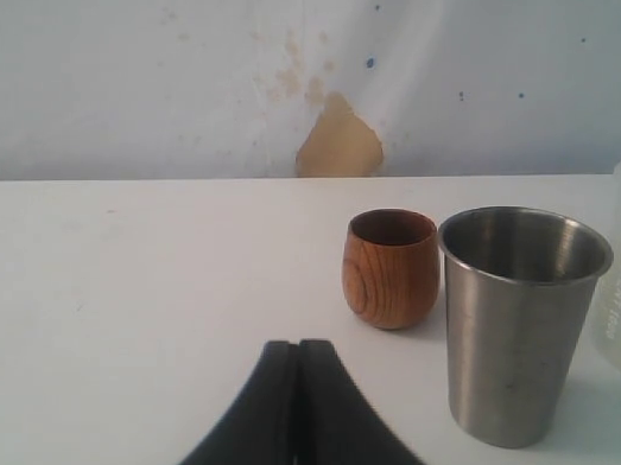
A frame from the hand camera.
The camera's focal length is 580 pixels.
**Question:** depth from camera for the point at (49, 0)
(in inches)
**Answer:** 25.7 inches

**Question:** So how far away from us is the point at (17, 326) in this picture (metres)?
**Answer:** 0.458 metres

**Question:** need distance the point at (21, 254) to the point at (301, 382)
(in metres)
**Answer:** 0.540 metres

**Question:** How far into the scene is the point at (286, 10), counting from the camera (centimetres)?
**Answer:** 65.9 centimetres

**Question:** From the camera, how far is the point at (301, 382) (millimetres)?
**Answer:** 97 millimetres

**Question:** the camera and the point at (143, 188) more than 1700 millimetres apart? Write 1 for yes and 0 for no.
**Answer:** 0

